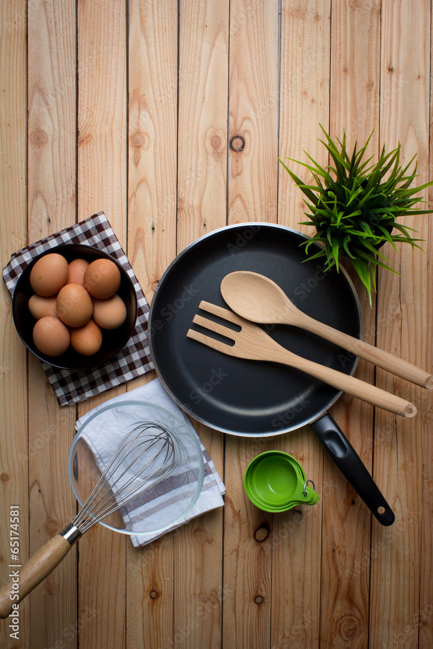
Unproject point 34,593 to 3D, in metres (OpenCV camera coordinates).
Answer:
(-0.29, 0.43, 0.65)

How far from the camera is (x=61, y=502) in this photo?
2.15 feet

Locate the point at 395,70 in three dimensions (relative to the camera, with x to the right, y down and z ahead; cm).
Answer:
(30, -43, 68)

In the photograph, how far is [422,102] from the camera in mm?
686

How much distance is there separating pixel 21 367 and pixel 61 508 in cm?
24

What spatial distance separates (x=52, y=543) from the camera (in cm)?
50

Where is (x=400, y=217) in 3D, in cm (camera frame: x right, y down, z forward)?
(31, -18, 68)

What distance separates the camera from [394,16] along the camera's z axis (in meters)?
0.68

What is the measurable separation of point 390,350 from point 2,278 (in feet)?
2.16

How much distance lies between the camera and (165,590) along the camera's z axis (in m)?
0.66

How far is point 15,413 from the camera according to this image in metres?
0.66

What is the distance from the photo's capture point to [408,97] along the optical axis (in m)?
0.68

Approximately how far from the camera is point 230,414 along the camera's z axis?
67 centimetres

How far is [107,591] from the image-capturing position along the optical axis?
0.65 m

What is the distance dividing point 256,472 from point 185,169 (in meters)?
0.51

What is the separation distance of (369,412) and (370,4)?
69 centimetres

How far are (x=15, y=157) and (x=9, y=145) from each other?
0.8 inches

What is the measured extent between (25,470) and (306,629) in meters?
0.53
